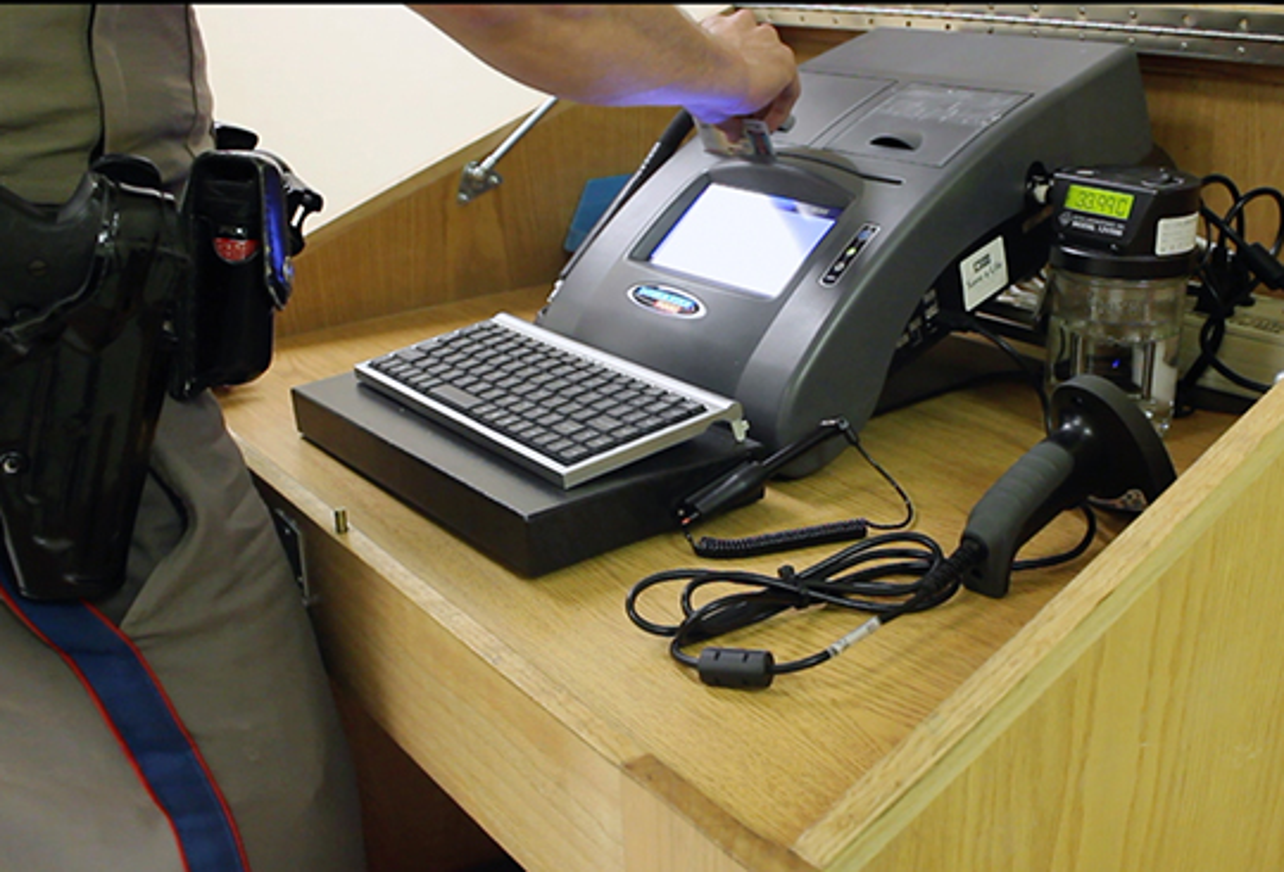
Input: what's the real distance the black keyboard at <545, 400> to the barcode scanner at <1066, 476>
Reply in plain English.
Output: Approximately 0.35 meters.
Input: How much distance separates the camera from the barcode scanner at <1066, 476>? Reply in plain English.
Output: That's 1.14 meters.
Input: The black pouch on belt at <236, 264>, length end to end? Reply in plain English.
Output: I'd say 0.15 meters.
Input: How wide is the barcode scanner at <1066, 476>, so I know how far to open the claw? Reply in plain English.
Output: Roughly 0.07 meters.
Input: Do you know how wide the black pouch on belt at <236, 264> is? Reply in plain English.
Output: About 0.06 meters across.
Input: How much jaw opening does the clear plastic container at <1118, 336> require? Reply in plain English.
Output: Best guess: 0.11 meters.
